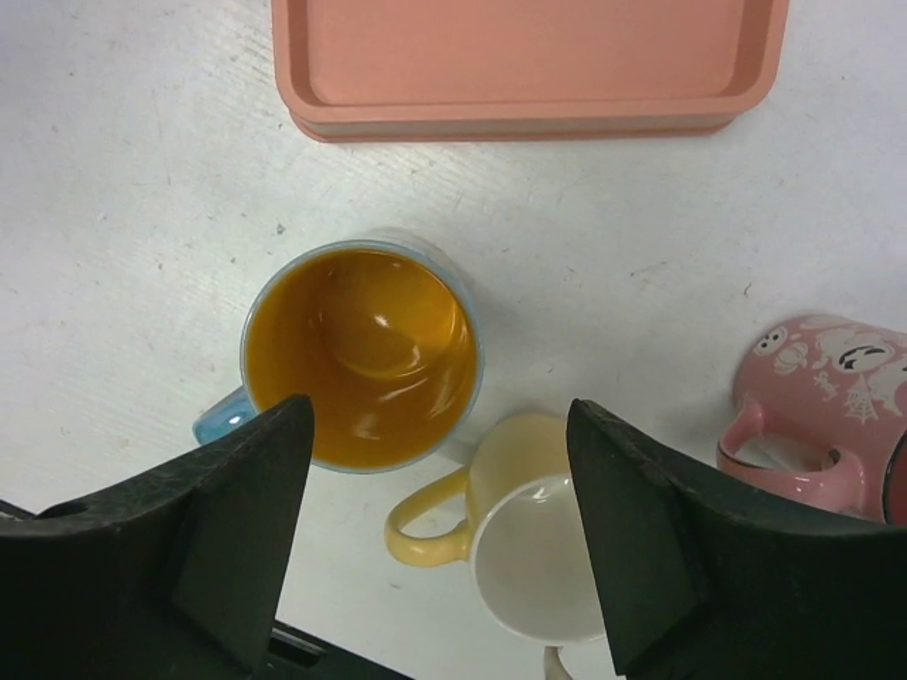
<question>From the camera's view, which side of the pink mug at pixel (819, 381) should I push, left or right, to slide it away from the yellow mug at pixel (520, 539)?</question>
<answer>Left.</answer>
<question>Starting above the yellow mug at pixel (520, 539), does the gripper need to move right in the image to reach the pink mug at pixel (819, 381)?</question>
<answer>Yes.</answer>
